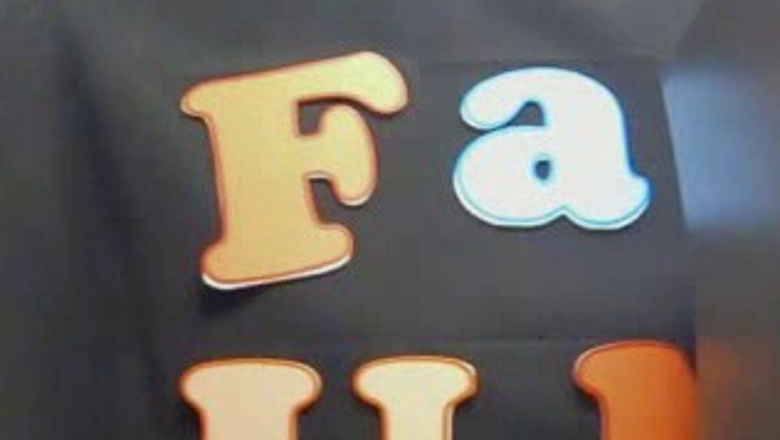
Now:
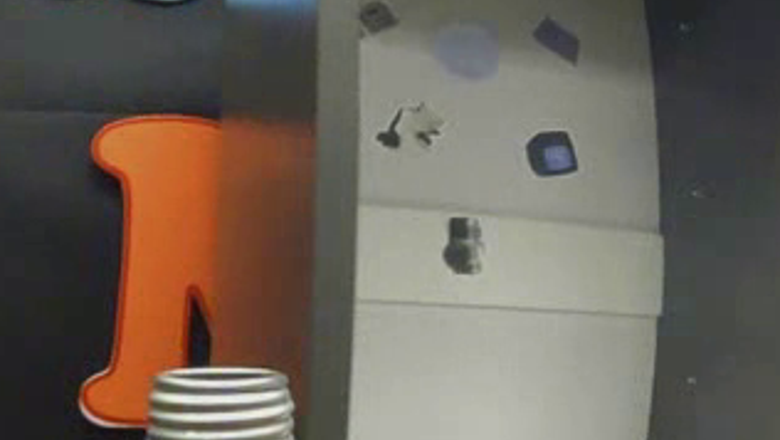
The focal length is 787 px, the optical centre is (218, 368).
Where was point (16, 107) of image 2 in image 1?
[503, 337]
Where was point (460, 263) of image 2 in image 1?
out of view
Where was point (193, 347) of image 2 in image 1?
out of view
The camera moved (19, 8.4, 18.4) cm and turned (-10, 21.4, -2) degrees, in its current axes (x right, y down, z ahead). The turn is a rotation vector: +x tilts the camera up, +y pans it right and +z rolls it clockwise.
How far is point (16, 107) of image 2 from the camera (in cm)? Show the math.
Same point in image 1: (503, 337)
Lens distortion: too large to triangulate
Estimated depth ≈ 67.6 cm
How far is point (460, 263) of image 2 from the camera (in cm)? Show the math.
Same point in image 1: out of view, so can't triangulate
Estimated depth ≈ 54.2 cm
